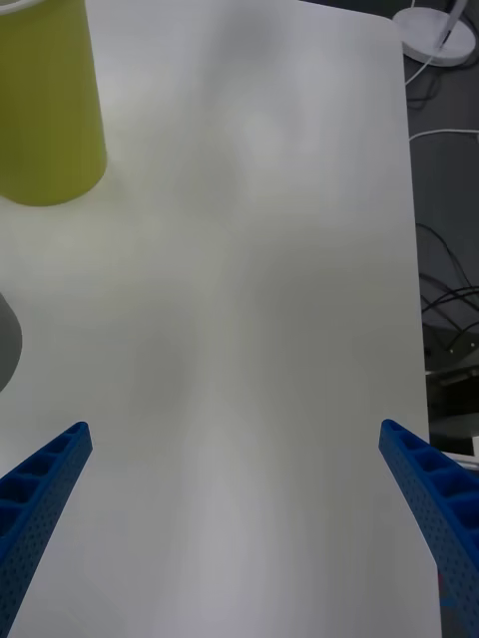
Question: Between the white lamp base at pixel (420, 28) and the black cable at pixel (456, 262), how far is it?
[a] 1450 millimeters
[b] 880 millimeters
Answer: [a]

